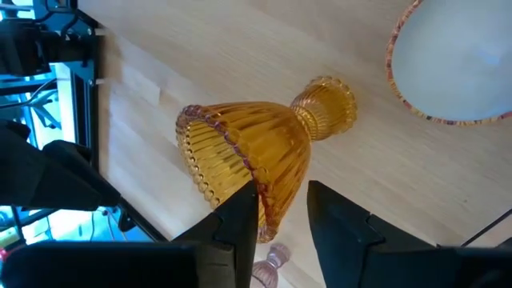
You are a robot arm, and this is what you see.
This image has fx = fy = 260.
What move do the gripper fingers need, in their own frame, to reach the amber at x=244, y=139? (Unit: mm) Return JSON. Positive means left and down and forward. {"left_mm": 15, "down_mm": -24, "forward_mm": -2}
